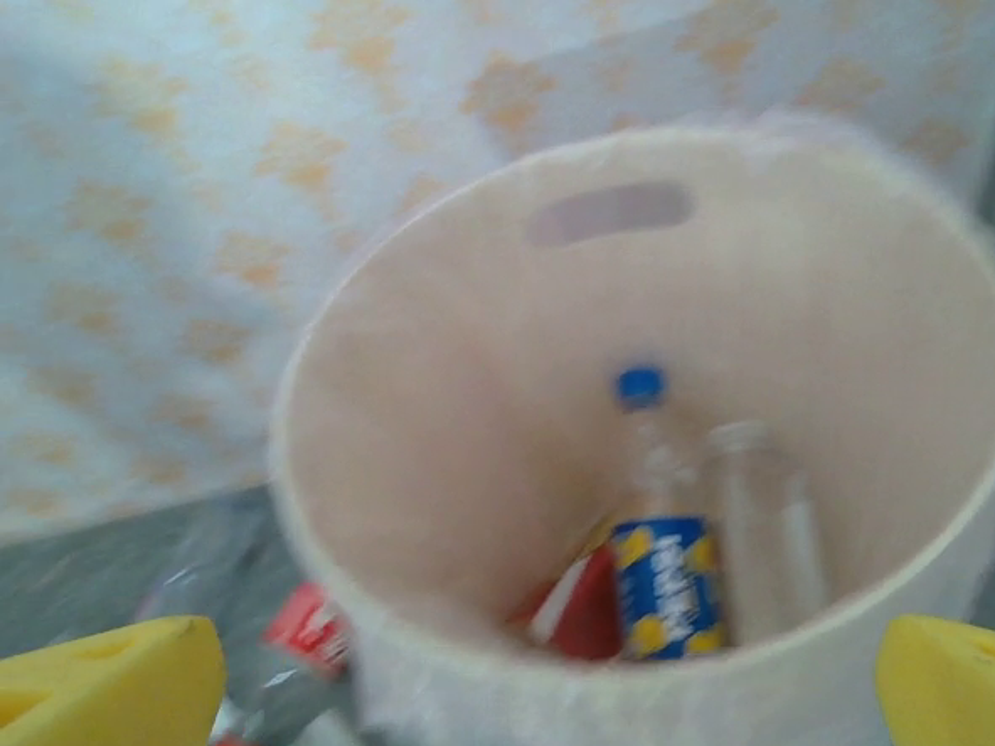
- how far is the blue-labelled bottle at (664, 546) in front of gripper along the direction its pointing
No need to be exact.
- Around 23 cm to go.
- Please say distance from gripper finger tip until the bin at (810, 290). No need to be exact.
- 28 cm.
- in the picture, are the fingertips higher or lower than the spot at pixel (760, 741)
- In the picture, the fingertips appear higher than the spot at pixel (760, 741).
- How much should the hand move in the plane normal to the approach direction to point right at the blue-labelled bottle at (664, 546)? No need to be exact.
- Aligning the claw with the blue-labelled bottle at (664, 546) in the gripper's frame takes 7 cm right and 17 cm down.
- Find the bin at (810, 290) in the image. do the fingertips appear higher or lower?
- The fingertips are lower in the image.
